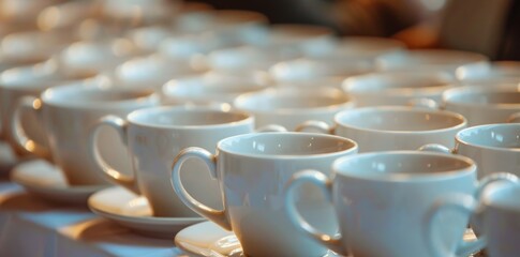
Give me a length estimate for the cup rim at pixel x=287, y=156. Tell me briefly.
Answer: Approximately 86mm.
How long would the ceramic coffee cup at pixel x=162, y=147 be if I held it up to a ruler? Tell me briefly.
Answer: Looks like 108mm.
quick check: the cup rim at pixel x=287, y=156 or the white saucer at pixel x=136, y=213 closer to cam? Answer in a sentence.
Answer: It looks like the cup rim is nearer.
